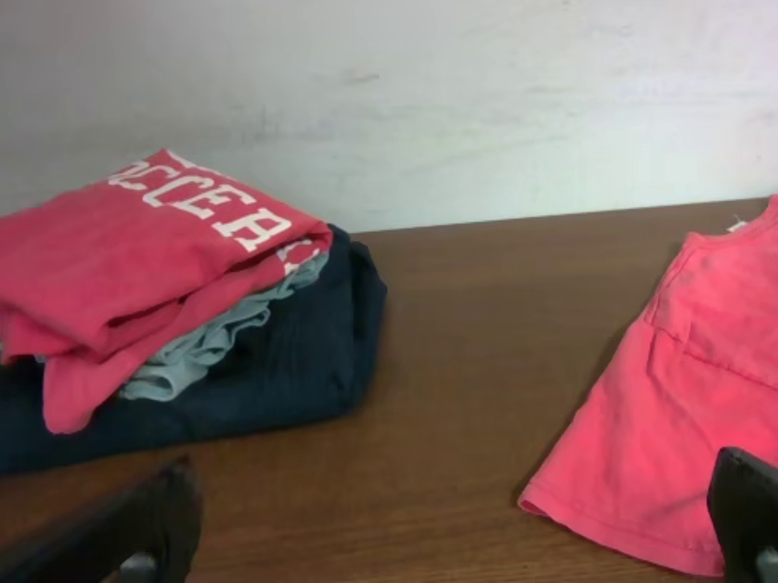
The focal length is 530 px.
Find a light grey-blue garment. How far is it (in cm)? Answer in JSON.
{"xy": [177, 365], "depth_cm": 31.8}
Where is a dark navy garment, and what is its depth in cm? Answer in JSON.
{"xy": [289, 379], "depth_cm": 33.6}
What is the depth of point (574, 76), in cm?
55.8
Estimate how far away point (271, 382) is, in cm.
33.4
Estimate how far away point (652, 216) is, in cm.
61.3
